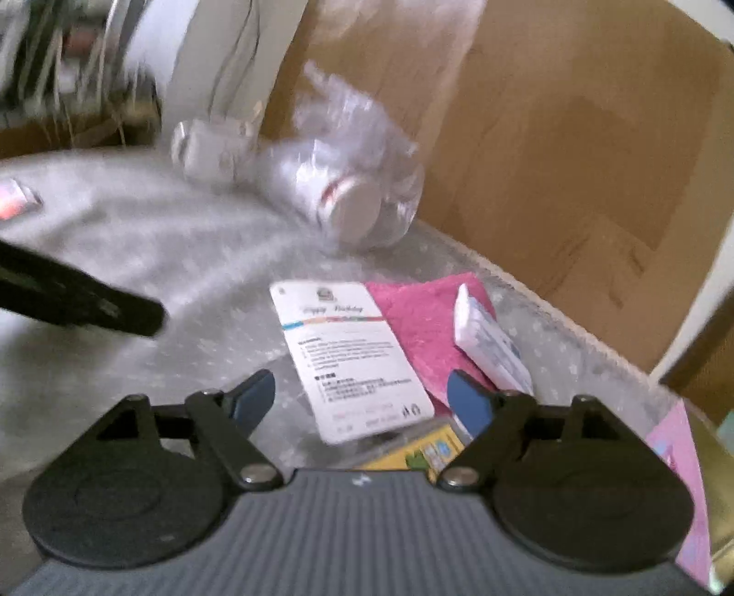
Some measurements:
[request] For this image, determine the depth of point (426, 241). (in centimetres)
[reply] Its depth is about 45.8 cm.
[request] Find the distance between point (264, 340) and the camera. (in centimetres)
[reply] The depth is 22.8 cm.
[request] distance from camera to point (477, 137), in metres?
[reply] Its depth is about 0.375 m.
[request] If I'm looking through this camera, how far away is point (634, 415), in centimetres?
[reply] That's 30.7 cm.
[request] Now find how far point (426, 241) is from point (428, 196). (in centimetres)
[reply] Best guess: 6.1 cm.
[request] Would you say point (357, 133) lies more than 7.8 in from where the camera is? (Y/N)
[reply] Y
